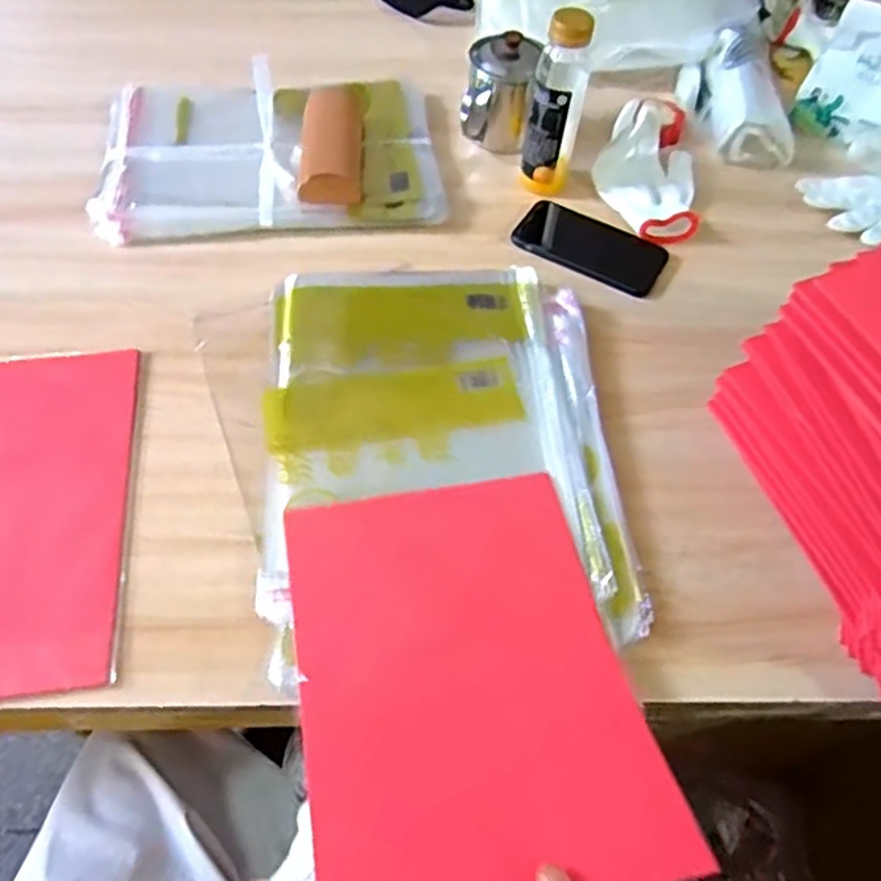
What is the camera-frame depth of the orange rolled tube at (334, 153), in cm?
79.9
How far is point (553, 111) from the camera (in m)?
0.732
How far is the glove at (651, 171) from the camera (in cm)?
83.4
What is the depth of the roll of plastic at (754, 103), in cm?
88.5
